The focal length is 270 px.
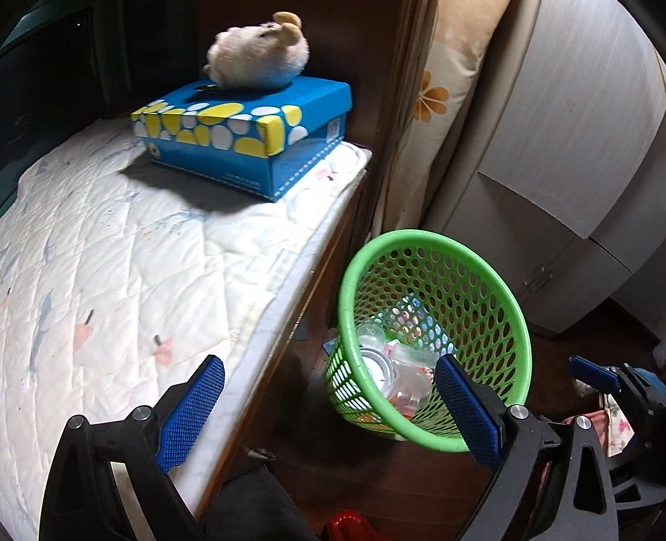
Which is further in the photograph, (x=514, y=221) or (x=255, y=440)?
(x=514, y=221)

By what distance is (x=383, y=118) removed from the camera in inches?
12.10

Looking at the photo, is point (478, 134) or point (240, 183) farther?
point (478, 134)

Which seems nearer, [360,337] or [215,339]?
[215,339]

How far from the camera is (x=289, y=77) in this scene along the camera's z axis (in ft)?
0.706

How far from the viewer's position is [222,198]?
9.73 inches

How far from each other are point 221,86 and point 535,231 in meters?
0.725

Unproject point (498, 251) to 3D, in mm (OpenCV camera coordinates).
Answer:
(462, -57, 648)

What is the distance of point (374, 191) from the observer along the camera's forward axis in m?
0.422

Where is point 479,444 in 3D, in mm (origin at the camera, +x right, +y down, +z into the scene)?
(48, 55, 64)

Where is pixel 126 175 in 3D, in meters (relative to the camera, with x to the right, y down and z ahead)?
(-0.286, -0.138, 0.275)

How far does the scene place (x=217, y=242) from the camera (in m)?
0.214

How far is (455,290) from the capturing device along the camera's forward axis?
38.5 centimetres

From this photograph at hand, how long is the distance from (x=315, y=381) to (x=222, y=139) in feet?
2.173

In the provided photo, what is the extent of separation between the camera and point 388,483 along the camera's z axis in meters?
0.544

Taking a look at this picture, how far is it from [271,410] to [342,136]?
0.354 metres

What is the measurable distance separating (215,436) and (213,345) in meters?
0.062

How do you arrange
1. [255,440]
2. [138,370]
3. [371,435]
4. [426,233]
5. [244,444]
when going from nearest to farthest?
[138,370] → [244,444] → [255,440] → [426,233] → [371,435]

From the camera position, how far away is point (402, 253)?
350 mm

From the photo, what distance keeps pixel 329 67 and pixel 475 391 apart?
0.354 m

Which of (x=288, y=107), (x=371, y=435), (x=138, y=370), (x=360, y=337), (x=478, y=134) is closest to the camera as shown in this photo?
(x=138, y=370)

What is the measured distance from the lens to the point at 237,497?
0.226 m

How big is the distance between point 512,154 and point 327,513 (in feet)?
3.157
